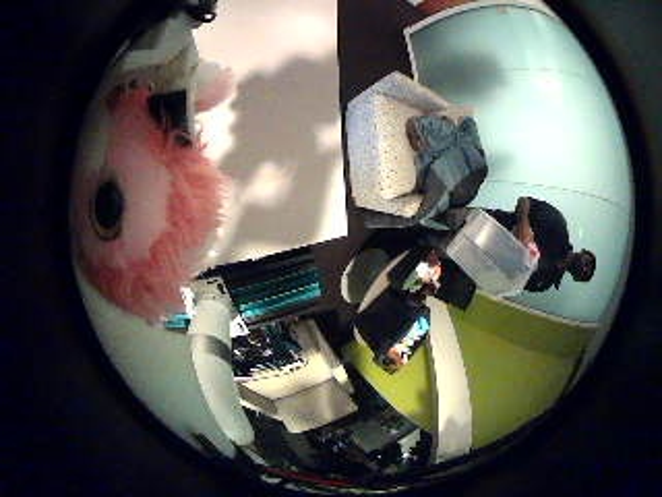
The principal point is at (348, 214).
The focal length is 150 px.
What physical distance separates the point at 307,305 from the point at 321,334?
931 mm

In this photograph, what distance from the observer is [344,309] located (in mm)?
1492

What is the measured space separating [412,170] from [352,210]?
0.609 metres

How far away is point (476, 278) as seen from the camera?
63.4 centimetres

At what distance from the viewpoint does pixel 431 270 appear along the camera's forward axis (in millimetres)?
964

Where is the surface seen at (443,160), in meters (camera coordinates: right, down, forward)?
(0.633, -0.342, 0.930)

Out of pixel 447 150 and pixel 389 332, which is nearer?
pixel 389 332

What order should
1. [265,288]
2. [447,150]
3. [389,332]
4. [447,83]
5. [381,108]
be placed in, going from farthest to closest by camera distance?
[447,83] → [447,150] → [381,108] → [389,332] → [265,288]

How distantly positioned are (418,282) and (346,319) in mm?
1140

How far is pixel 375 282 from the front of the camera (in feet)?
3.021

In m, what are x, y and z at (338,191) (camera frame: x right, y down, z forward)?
(-0.030, -0.045, 0.362)

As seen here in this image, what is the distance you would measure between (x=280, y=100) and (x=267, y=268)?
375mm

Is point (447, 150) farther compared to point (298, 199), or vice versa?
point (447, 150)

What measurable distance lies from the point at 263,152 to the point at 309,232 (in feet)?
0.632

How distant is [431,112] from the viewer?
1033 mm

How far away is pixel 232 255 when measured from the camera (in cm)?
25.0

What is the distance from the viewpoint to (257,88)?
22.4 centimetres

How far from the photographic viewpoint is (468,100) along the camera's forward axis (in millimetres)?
1236

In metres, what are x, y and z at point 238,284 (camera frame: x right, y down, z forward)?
(-0.265, 0.175, 0.293)

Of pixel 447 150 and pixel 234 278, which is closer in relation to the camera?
pixel 234 278

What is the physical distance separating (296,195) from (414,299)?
0.951 meters

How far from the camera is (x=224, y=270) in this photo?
0.908 ft

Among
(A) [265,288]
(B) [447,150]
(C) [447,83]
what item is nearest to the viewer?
(A) [265,288]
